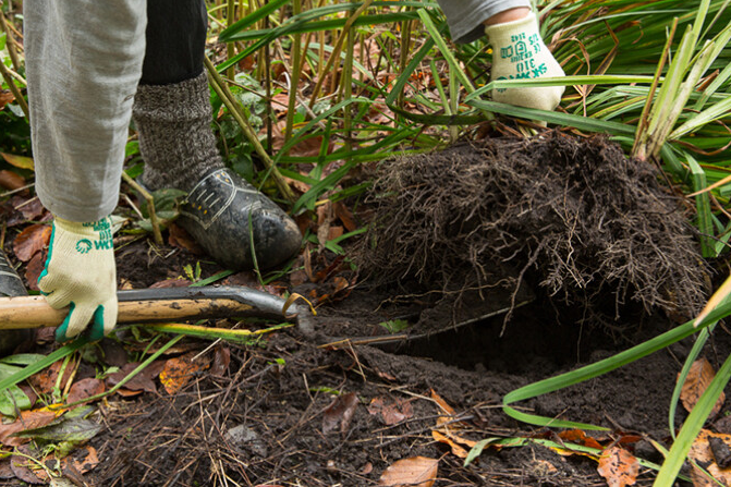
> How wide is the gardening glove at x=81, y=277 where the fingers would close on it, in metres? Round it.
Around 0.09 m.
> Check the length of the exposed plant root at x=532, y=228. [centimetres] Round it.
Around 36 cm.
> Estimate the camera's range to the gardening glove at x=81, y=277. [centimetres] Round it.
Around 106 cm.
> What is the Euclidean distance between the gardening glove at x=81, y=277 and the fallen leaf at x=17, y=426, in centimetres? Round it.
Around 19 cm.
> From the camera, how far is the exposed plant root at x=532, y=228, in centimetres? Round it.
Around 102 cm.
